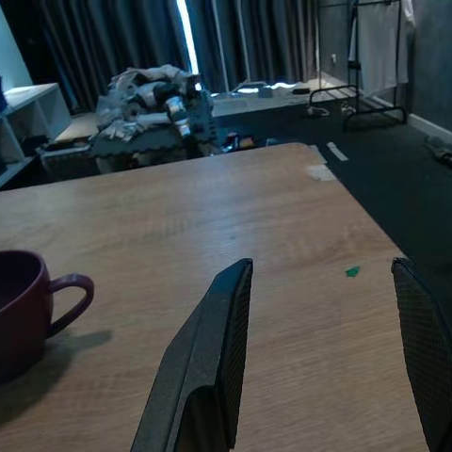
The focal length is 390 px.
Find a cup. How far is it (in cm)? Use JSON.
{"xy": [12, 311], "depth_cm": 23.2}
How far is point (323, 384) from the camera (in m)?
0.231
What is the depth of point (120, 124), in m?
1.731
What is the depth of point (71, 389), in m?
0.247
